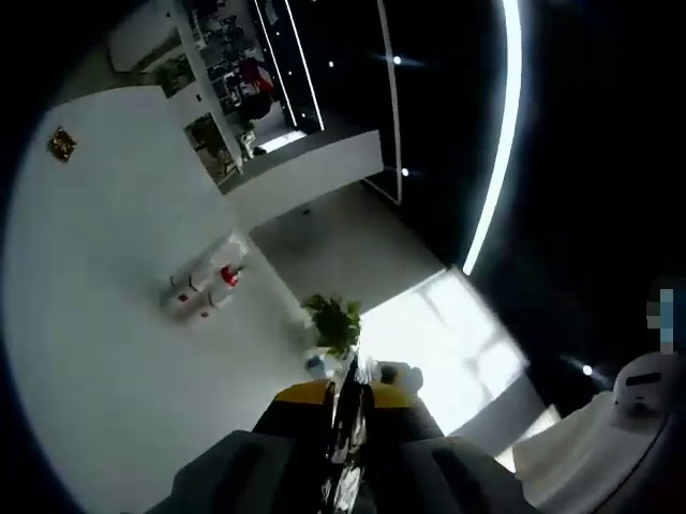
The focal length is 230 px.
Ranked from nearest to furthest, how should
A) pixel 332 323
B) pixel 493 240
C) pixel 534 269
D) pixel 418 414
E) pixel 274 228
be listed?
1. pixel 418 414
2. pixel 332 323
3. pixel 534 269
4. pixel 493 240
5. pixel 274 228

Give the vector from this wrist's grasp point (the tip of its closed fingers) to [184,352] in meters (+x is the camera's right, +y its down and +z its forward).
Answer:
(-0.280, 0.073, 0.171)

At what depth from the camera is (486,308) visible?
249.5 cm

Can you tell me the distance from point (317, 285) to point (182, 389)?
262.6 cm

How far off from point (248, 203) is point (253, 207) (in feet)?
0.285

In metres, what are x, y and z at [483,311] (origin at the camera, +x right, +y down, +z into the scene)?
(1.667, 0.385, 2.483)

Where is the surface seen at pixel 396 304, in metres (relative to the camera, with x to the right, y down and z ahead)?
(0.538, 0.290, 2.669)

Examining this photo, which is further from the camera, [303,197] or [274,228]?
[274,228]

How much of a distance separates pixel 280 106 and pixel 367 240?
5.219 m

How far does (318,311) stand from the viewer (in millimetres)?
1192

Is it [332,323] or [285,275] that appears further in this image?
[285,275]

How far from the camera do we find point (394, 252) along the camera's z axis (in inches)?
118.28

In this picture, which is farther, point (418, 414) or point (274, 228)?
point (274, 228)

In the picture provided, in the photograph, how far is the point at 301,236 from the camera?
3277 mm

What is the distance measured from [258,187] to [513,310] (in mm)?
3566

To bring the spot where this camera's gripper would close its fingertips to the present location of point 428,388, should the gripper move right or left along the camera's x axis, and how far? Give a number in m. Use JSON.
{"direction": "right", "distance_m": 0.829}

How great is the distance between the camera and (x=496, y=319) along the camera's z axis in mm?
2401

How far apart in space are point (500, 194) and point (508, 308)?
1.725 m

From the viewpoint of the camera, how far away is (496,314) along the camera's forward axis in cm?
243.6

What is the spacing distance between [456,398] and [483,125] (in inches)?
115.31

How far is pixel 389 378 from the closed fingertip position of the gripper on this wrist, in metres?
0.153

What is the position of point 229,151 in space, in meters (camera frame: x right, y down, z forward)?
(-1.188, -1.267, 1.731)

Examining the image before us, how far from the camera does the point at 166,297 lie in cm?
29.1

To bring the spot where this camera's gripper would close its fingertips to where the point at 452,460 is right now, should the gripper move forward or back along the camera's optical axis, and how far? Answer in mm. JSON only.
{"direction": "back", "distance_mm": 80}

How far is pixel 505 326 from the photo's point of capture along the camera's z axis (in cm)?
234.3

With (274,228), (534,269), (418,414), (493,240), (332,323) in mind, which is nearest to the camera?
(418,414)

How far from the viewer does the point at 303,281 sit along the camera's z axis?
291.2 centimetres
